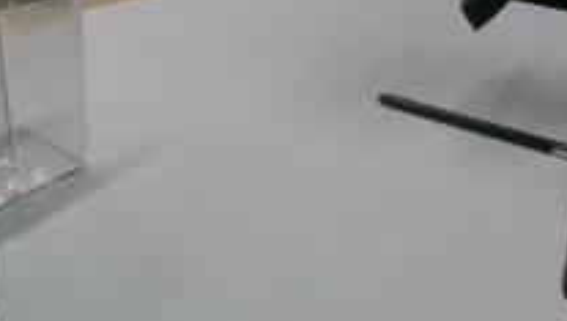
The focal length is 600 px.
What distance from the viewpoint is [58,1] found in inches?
8.87

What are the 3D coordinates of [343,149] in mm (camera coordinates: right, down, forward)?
(31, -6, 324)

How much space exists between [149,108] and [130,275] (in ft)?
0.462

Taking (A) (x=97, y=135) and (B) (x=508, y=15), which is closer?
(A) (x=97, y=135)

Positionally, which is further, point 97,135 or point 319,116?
point 319,116

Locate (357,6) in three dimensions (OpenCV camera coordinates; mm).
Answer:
(67, -144, 563)

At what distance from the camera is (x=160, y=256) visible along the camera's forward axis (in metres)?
0.231

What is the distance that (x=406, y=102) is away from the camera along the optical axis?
1.234ft

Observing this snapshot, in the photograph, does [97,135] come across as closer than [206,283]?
No

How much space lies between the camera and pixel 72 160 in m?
0.267

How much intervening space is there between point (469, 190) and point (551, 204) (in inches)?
1.54

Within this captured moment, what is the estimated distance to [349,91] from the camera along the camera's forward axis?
0.392 meters

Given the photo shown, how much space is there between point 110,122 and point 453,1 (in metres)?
0.413

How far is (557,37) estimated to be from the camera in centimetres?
53.6

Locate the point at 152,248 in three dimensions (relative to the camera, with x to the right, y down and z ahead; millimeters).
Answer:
(-53, 35, 234)

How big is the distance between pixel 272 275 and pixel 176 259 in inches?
1.49

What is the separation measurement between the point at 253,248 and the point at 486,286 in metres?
0.092

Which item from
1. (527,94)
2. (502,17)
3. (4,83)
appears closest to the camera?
(4,83)

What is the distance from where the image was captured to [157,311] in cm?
20.6

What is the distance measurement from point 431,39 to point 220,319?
1.179ft

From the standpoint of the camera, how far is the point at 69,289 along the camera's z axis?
0.684 feet

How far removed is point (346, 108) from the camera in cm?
37.0

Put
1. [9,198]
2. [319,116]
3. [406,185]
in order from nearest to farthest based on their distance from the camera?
1. [9,198]
2. [406,185]
3. [319,116]
